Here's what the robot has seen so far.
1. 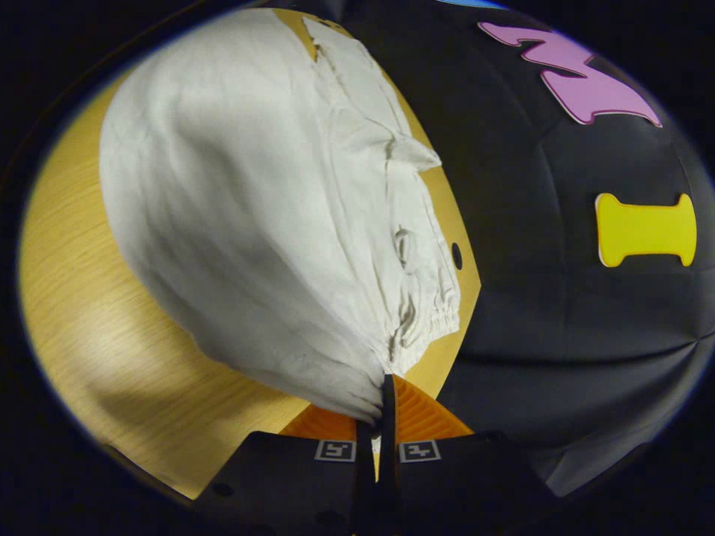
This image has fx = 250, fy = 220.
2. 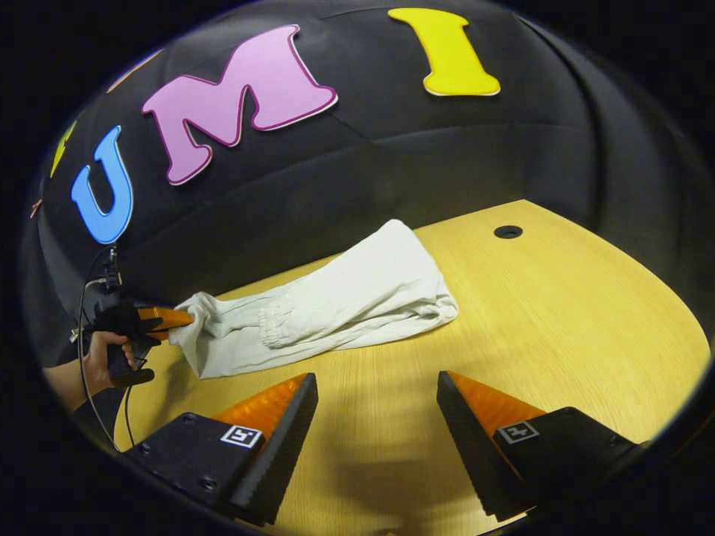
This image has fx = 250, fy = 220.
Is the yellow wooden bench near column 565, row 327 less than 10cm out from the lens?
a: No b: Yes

a

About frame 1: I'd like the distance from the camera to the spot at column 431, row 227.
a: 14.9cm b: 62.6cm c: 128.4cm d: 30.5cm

d

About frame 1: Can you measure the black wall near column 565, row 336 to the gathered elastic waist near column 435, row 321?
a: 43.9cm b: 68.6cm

a

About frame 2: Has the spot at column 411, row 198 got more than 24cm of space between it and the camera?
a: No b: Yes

b

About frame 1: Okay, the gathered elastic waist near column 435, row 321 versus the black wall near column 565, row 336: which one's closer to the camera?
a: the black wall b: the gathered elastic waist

b

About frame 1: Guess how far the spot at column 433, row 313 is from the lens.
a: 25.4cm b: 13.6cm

a

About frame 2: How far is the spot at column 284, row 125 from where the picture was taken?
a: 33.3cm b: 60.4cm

a

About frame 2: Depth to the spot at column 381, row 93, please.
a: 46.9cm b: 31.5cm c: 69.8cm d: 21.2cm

b

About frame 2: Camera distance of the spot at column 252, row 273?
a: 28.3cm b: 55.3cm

b

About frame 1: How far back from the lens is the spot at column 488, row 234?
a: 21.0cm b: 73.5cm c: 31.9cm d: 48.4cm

d

